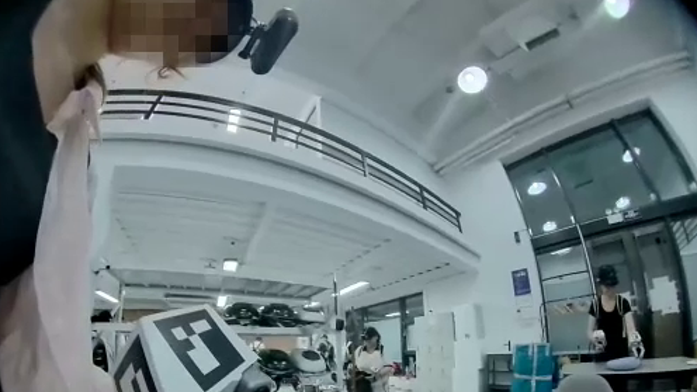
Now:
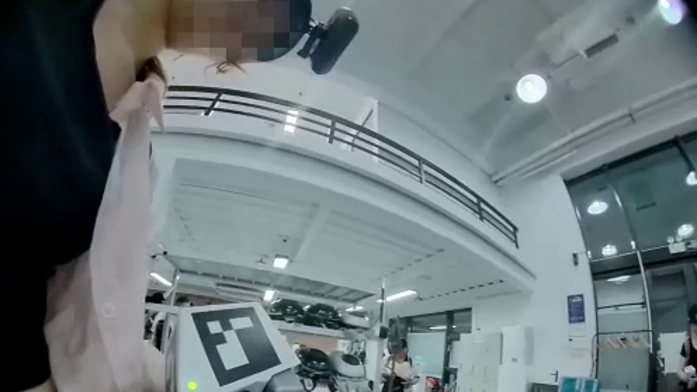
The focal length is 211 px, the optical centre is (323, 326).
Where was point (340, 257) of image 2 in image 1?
[291, 255]
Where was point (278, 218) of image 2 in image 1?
[224, 220]
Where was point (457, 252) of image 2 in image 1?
[403, 241]
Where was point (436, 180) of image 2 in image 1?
[379, 172]
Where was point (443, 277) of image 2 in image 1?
[392, 266]
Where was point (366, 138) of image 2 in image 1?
[309, 135]
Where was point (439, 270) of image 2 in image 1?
[388, 259]
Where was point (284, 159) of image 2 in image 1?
[228, 160]
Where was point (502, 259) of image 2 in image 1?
[447, 243]
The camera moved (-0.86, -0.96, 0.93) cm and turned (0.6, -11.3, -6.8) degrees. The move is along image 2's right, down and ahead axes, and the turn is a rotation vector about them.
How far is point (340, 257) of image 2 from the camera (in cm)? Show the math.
In image 1: (291, 255)
Lens distortion: small
Corrected for the turn = (291, 255) rotated by (-0.6, 11.3, 6.8) degrees = (341, 257)
Parallax in x = 341 - 340 = 1 px, too small to triangulate
Depth by eye: about 366.4 cm
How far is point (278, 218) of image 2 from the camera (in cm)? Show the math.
In image 1: (224, 220)
Lens distortion: too large to triangulate
Depth by eye: about 259.4 cm
